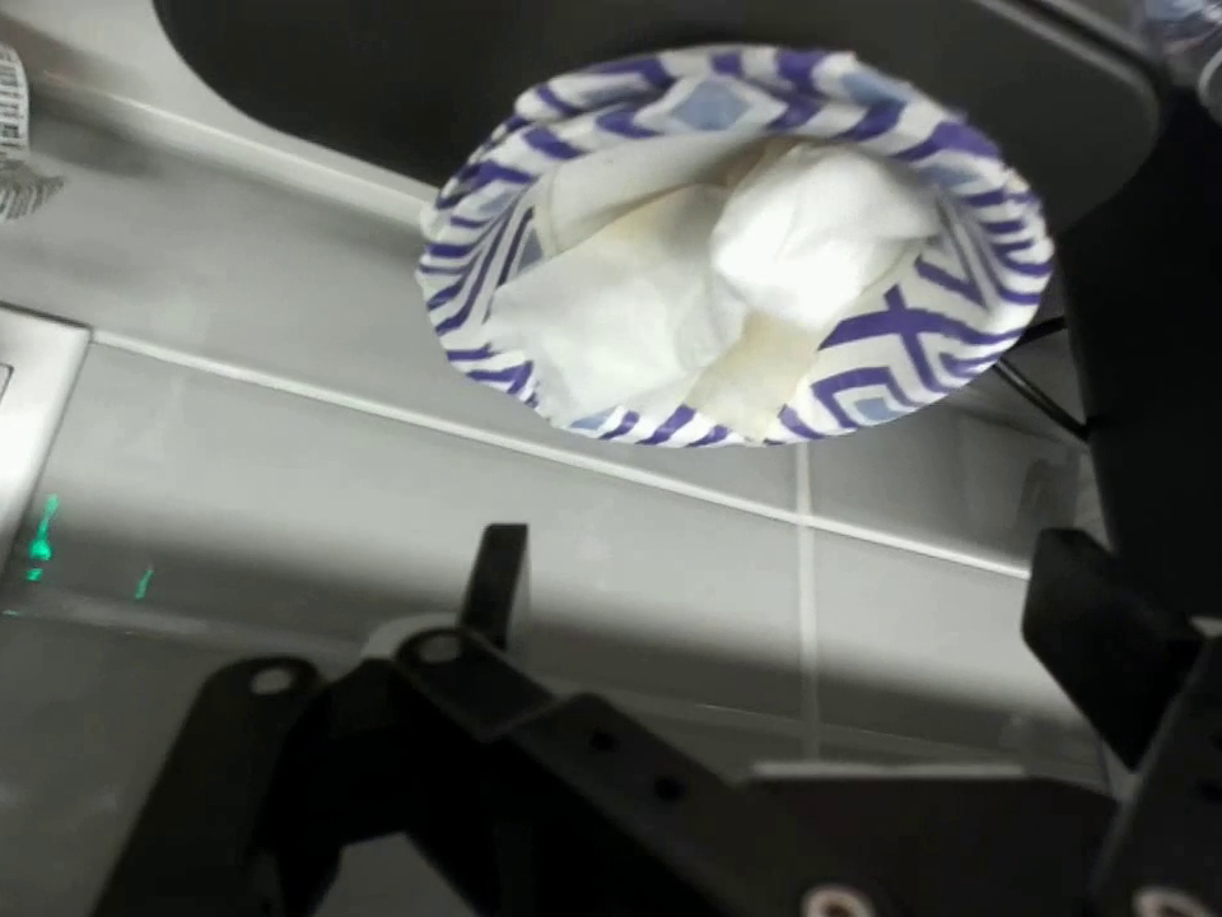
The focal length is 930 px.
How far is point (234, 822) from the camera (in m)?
0.086
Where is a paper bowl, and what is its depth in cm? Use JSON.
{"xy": [904, 331], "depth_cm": 26.1}
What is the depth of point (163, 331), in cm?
37.1
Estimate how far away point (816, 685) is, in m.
0.449
